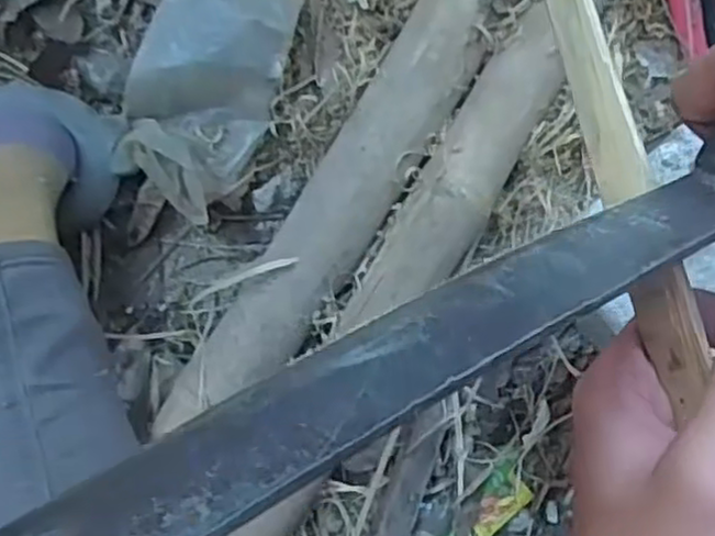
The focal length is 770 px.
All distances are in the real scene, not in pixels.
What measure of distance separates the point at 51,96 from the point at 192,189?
10.6 centimetres

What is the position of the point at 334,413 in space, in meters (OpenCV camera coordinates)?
(-0.004, 0.032, 0.165)

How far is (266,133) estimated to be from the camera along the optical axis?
22.09 inches

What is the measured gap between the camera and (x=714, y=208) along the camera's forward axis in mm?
206

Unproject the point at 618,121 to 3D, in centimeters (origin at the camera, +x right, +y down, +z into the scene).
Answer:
(7.8, -4.2, 22.7)

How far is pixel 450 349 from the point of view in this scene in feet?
0.58

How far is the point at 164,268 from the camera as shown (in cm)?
57.8

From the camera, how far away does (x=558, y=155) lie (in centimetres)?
49.4

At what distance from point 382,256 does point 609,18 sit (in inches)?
8.05

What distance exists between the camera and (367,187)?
48.0 centimetres

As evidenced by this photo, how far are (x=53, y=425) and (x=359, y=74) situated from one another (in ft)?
0.90

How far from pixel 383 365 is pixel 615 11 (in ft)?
1.29

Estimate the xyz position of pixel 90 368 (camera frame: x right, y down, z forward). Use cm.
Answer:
(-14.8, 6.0, 46.6)

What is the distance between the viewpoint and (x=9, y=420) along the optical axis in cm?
42.9

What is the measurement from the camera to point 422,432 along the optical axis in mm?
502

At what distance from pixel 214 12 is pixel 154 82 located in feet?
0.19

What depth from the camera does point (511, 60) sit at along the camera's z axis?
18.77 inches

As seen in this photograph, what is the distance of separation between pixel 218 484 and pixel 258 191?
412 millimetres
